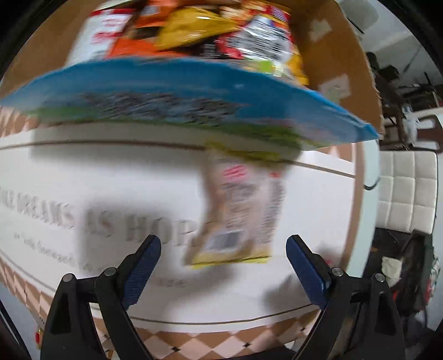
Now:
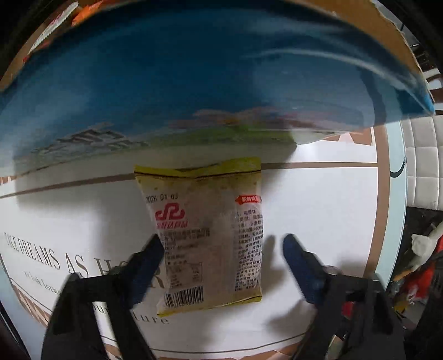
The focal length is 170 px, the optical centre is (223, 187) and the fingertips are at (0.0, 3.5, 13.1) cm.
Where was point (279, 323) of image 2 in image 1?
[272, 296]
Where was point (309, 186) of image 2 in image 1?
[307, 180]
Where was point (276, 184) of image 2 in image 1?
[288, 174]
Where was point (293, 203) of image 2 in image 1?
[296, 190]
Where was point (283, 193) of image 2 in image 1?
[290, 182]
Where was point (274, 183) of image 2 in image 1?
[286, 173]
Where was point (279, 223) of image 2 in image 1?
[286, 204]
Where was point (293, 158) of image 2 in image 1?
[299, 159]
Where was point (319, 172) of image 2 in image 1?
[314, 173]
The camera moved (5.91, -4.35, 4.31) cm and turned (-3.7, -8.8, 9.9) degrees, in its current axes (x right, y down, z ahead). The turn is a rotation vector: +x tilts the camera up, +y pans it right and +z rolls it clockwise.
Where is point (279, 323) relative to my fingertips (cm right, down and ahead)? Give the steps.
Match in image 1: (272, 296)
Lens distortion: too large to triangulate
Estimated depth ~ 16.0 cm
Right of the camera ~ 7.3 cm
Down from the camera ~ 17.8 cm
From the fingertips = (right, down, depth) - fingertips = (7.3, 17.8, 16.0) - (0.0, 3.5, 13.1) = (7.3, 14.3, 2.9) cm
Would the fingertips close on that exact spot? no
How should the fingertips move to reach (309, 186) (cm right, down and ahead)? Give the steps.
Match in image 1: (307, 180)
Lens distortion: too large to triangulate
Estimated depth ~ 14.8 cm
Right of the camera ~ 8.2 cm
Down from the camera ~ -0.1 cm
From the fingertips = (right, down, depth) - fingertips = (8.2, -0.1, 14.8) - (0.0, 3.5, 13.1) = (8.2, -3.6, 1.7) cm
Would the fingertips close on that exact spot? no
